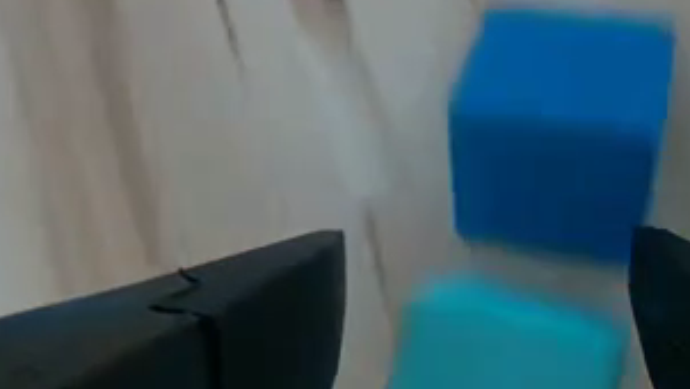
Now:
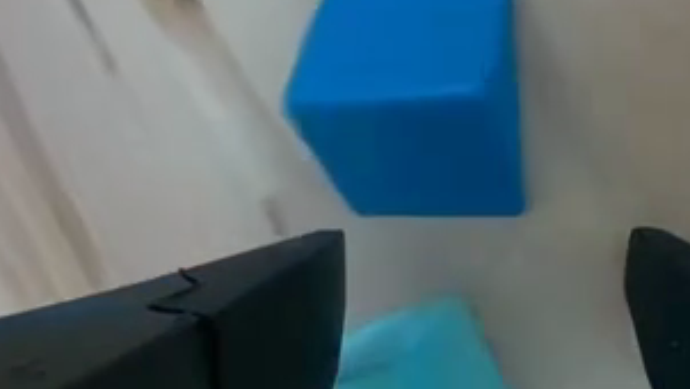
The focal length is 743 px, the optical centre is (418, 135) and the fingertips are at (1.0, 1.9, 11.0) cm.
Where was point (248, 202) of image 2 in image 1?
[347, 201]
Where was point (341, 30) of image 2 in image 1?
[505, 56]
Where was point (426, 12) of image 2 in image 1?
[598, 53]
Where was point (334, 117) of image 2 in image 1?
[483, 133]
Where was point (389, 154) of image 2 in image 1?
[519, 179]
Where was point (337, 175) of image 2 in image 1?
[459, 189]
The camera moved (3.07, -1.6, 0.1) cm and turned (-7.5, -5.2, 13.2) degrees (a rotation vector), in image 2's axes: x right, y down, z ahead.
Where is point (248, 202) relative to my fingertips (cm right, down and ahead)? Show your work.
Same point in image 1: (347, 201)
Lens distortion: small
With the camera's turn undone = (347, 201) rotated by (7.5, 5.2, -13.2) degrees = (420, 111)
Disparity in x = 420 - 248 = 172 px
Pixels from centre = 420 - 418 = 2 px
Depth = (focal length * move right - pixels from centre * move ahead) / disparity = (743 * 3.07 - 2 * 0.1) / 172 = (2281.01 - 0.2) / 172 = 2280.81 / 172 = 13.3 cm
Right of the camera = (x - centre x) * depth / focal length = (248 - 418) * 13.3 / 743 = -3.0 cm
Down from the camera = (y - centre y) * depth / focal length = (202 - 135) * 13.3 / 743 = 1.2 cm
From the fingertips = (right, down, depth) - fingertips = (-3.0, 1.2, 13.3) - (1.0, 1.9, 11.0) = (-4.0, -0.7, 2.3) cm
Between the fingers? no
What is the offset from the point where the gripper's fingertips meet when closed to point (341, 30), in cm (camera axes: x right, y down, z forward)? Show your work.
Same point in image 1: (505, 56)
Lens distortion: small
With the camera's turn undone = (505, 56) rotated by (7.5, 5.2, -13.2) degrees = (544, -72)
Disparity in x = 544 - 341 = 203 px
Pixels from centre = 544 - 418 = 126 px
Depth = (focal length * move right - pixels from centre * move ahead) / disparity = (743 * 3.07 - 126 * 0.1) / 203 = (2281.01 - 12.6) / 203 = 2268.41 / 203 = 11.2 cm
Right of the camera = (x - centre x) * depth / focal length = (341 - 418) * 11.2 / 743 = -1.2 cm
Down from the camera = (y - centre y) * depth / focal length = (30 - 135) * 11.2 / 743 = -1.6 cm
From the fingertips = (right, down, depth) - fingertips = (-1.2, -1.6, 11.2) - (1.0, 1.9, 11.0) = (-2.2, -3.5, 0.2) cm
Between the fingers? no
